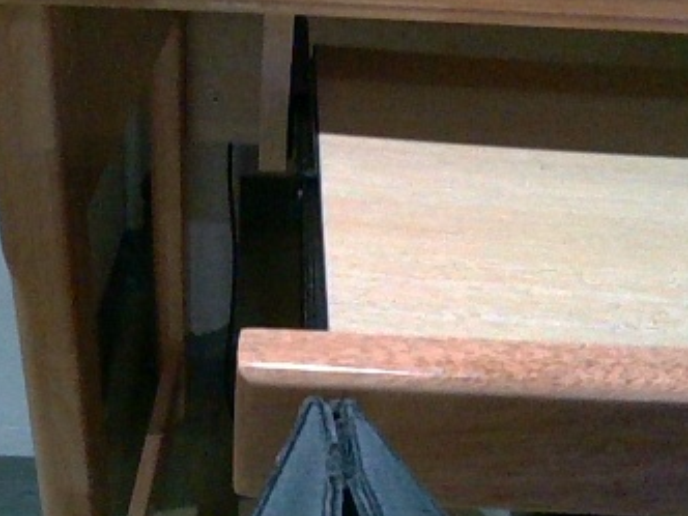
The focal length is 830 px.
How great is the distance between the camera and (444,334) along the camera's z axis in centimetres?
26.1

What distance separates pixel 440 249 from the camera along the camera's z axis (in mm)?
307

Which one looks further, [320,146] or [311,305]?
[320,146]

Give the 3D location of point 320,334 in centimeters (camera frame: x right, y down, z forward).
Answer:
(-0.7, 2.0, 22.2)

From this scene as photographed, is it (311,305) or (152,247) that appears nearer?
(311,305)

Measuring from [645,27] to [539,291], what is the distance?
0.142 m

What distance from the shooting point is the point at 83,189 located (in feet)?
1.415

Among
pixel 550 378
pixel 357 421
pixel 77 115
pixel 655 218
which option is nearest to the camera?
pixel 357 421

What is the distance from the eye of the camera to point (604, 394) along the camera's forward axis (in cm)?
21.5

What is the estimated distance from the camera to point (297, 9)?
0.342 m

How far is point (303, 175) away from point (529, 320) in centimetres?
12.8

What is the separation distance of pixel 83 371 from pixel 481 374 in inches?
12.63

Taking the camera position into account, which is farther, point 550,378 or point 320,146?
point 320,146

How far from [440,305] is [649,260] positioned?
9.1 cm

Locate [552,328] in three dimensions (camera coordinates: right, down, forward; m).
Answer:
(0.065, 0.022, 0.270)

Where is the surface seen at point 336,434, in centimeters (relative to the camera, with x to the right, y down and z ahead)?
(-0.1, 1.9, 9.1)

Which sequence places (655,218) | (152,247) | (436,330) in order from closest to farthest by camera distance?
(436,330) < (655,218) < (152,247)

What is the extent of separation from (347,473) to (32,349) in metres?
0.410

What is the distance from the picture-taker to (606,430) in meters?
0.218

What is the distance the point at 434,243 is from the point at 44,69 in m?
0.194

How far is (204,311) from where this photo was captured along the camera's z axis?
3.600 ft

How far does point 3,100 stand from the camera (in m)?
0.369

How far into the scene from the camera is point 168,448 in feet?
3.457
